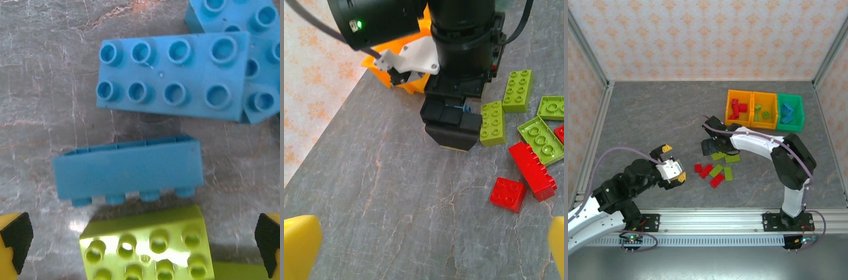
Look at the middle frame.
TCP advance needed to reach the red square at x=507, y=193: 14.4 centimeters
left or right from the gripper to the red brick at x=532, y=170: Right
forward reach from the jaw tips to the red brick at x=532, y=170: 14.5 centimeters
